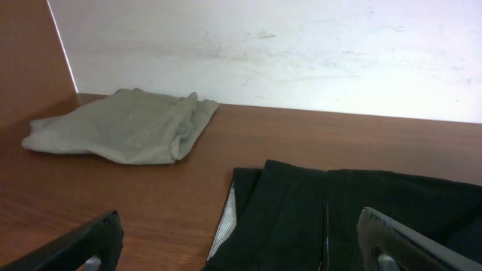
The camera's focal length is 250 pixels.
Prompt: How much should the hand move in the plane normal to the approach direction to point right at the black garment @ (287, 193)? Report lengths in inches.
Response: 2.6in right; 6.2in down

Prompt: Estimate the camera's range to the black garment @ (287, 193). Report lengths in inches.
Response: 13.9in

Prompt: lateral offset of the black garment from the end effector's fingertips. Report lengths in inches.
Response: 2.6in right

